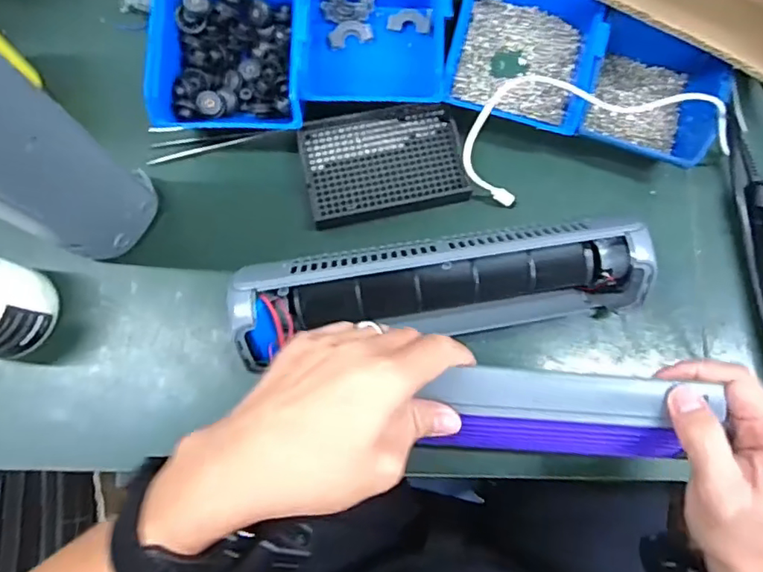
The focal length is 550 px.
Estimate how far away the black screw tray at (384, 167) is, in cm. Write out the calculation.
Edges: (304, 178), (462, 146)
Physical size ≈ 13.8 cm
Size in pixels = sqrt((462 - 304)^2 + (178 - 146)^2) = 161 px
Depth = focal length * physical size / size in pixels = 550 * 13.8 / 161 = 47.1 cm
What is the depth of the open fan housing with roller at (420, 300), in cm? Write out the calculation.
Edges: (229, 319), (654, 247)
Physical size ≈ 33.0 cm
Size in pixels = sqrt((654 - 229)^2 + (319 - 247)^2) = 431 px
Depth = focal length * physical size / size in pixels = 550 * 33.0 / 431 = 42.1 cm
